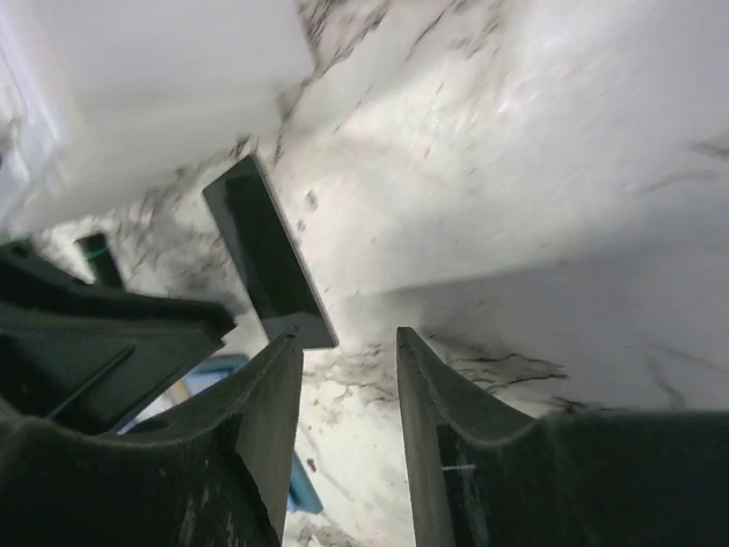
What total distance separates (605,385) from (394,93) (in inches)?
3.79

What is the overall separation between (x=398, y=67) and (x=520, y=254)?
0.196ft

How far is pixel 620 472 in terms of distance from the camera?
3.1 cm

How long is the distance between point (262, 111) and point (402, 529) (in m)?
0.191

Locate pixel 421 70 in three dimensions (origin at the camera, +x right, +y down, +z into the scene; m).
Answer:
(0.015, -0.053, 0.118)

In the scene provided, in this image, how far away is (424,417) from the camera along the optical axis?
0.272 feet

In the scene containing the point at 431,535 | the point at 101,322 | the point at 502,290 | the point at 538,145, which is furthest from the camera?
the point at 101,322

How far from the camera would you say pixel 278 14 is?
13.0 cm

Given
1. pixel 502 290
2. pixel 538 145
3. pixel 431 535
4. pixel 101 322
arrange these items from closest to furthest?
pixel 431 535 < pixel 538 145 < pixel 502 290 < pixel 101 322

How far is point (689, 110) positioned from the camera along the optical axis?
8.5 cm

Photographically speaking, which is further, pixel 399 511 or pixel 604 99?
pixel 399 511

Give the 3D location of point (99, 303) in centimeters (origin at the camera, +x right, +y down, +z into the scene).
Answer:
(-13.0, 1.5, 22.2)

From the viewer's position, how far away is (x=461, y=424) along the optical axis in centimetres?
7.2

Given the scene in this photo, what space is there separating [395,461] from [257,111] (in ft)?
0.490

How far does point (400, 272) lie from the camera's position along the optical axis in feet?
0.493

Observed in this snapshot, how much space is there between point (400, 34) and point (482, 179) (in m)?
0.043

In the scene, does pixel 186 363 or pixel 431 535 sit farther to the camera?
pixel 186 363

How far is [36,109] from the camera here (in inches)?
3.27

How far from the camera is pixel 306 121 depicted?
153 mm

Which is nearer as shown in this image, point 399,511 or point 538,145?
point 538,145

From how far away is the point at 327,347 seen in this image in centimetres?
19.4

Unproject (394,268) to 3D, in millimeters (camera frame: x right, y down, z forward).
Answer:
(10, -2, 151)

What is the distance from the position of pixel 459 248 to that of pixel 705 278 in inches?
2.30
